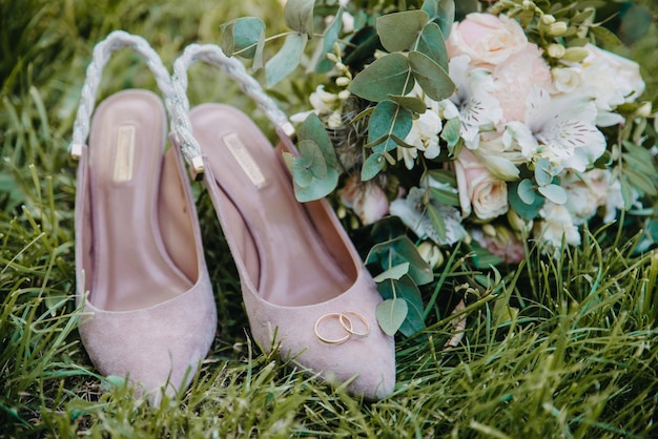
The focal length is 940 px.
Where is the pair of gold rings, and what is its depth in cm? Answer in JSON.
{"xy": [344, 326], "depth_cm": 52.1}
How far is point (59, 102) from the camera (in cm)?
72.6
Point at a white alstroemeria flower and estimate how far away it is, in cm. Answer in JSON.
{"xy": [558, 130], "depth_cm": 55.3}
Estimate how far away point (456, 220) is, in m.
0.569
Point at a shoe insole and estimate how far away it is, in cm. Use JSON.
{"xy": [129, 204], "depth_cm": 62.8}
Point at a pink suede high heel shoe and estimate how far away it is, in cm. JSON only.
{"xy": [137, 236], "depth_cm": 61.9}
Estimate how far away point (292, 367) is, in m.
0.533
